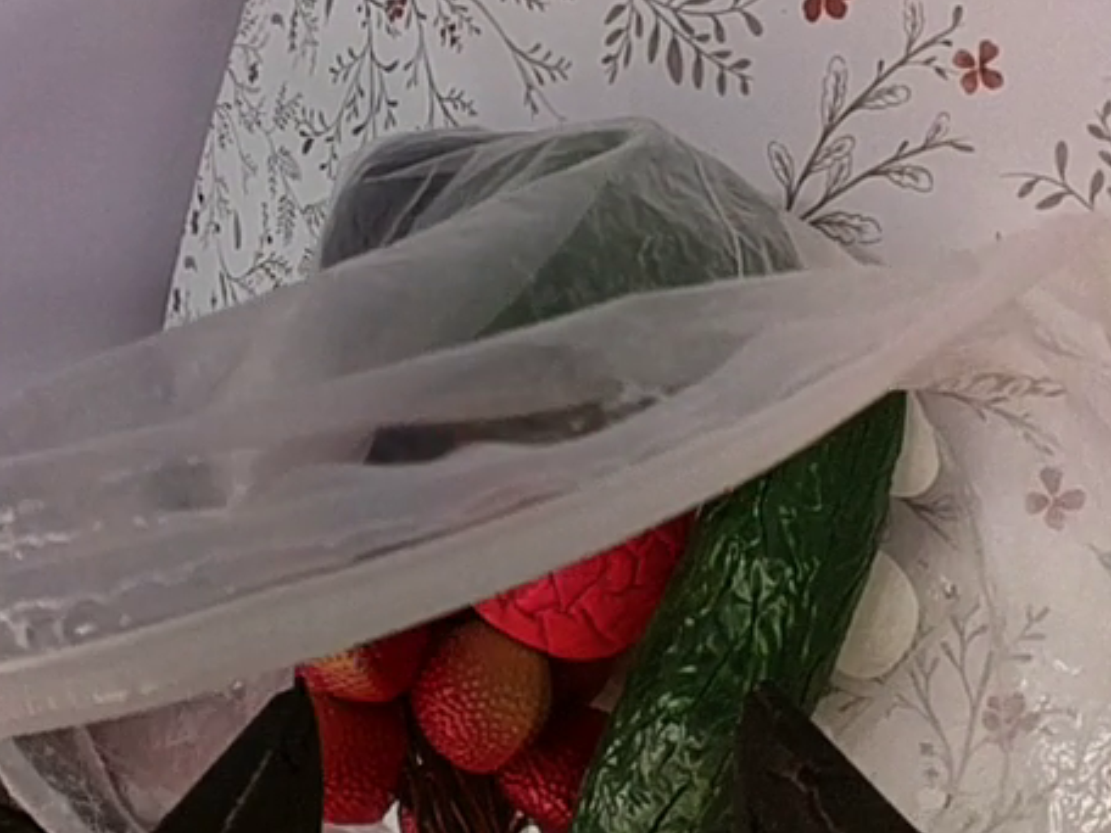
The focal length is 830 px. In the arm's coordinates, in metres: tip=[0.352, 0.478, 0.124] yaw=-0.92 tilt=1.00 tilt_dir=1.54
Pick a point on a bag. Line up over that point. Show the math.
Bag: at (1036, 356)
Where the gripper would land: (853, 594)
Gap right in the image ~ 0.030 m
Gap up in the image ~ 0.044 m
Image right, in the arm's axes = (cos(yaw), sin(yaw)) = (cos(-0.92), sin(-0.92)) = (0.606, -0.796)
Image up, in the arm's axes = (-sin(yaw), cos(yaw)) = (0.796, 0.606)
Move = gap right * image right + gap up * image up = 0.030 * (0.606, -0.796) + 0.044 * (0.796, 0.606) = (0.053, 0.003) m
Target = tip + move = (0.352, 0.478) + (0.053, 0.003) = (0.405, 0.481) m
Length of the move = sqrt(0.053**2 + 0.003**2) = 0.053 m
Lined up before the move (within 0.02 m)? 0.053 >= 0.02, so no
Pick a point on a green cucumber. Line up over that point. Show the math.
Green cucumber: at (771, 576)
Where the gripper would land: (853, 594)
Gap right in the image ~ -0.012 m
Gap up in the image ~ 0.005 m
Image right, in the arm's axes = (cos(yaw), sin(yaw)) = (cos(-0.92), sin(-0.92)) = (0.606, -0.796)
Image up, in the arm's axes = (-sin(yaw), cos(yaw)) = (0.796, 0.606)
Move = gap right * image right + gap up * image up = -0.012 * (0.606, -0.796) + 0.005 * (0.796, 0.606) = (-0.003, 0.013) m
Target = tip + move = (0.352, 0.478) + (-0.003, 0.013) = (0.349, 0.491) m
Length of the move = sqrt((-0.003)**2 + 0.013**2) = 0.013 m
Lined up before the move (within 0.02 m)? 0.013 < 0.02, so yes
